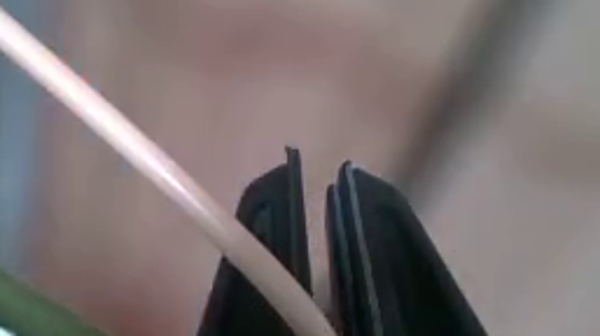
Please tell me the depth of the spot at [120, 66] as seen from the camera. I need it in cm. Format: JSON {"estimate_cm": 66.7}
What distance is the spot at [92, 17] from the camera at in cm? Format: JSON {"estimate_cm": 63.9}
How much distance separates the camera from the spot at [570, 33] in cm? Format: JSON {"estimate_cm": 66.3}
